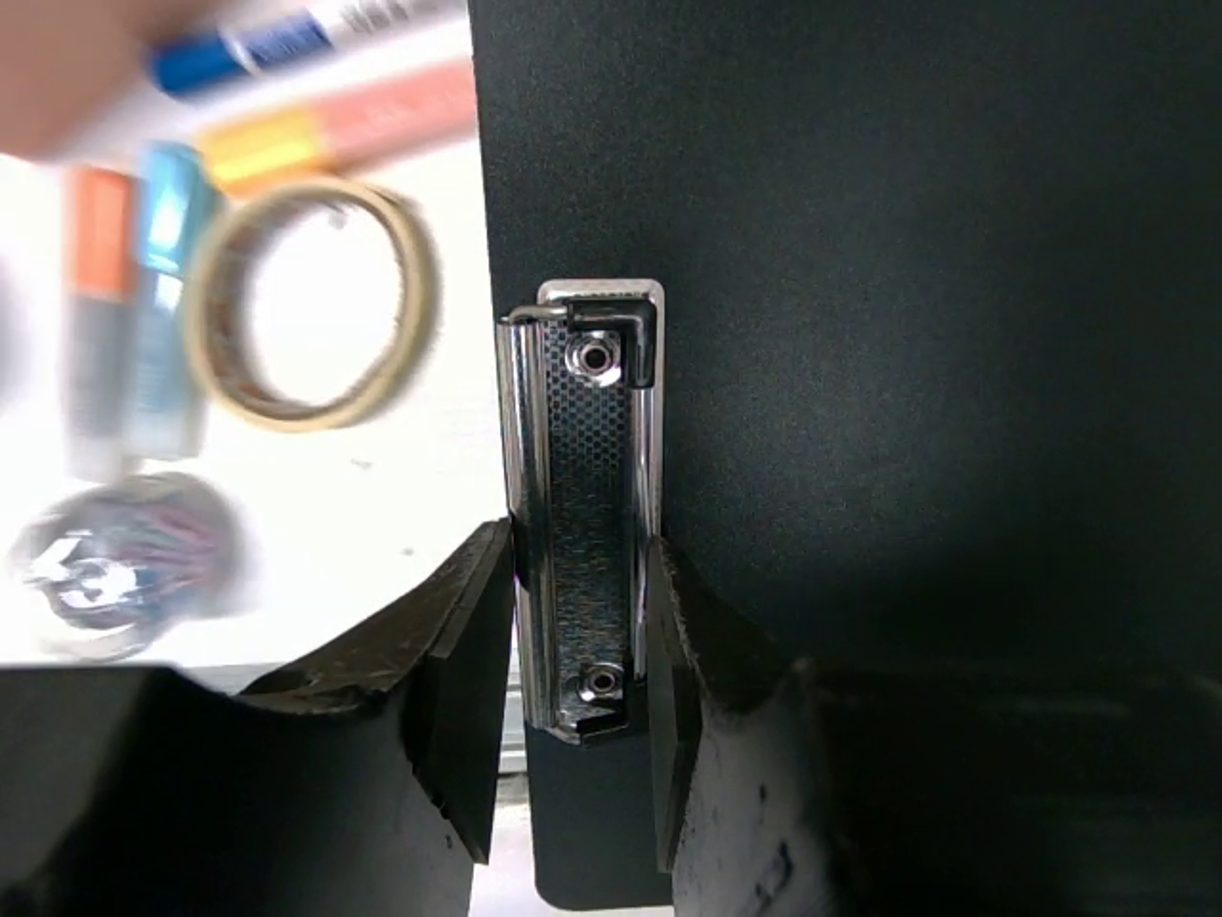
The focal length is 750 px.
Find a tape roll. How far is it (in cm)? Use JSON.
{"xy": [214, 291], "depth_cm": 27.9}
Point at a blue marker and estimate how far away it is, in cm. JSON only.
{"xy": [218, 56], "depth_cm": 26.0}
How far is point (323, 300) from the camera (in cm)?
28.8
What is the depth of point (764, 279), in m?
0.132
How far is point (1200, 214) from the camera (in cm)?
13.4
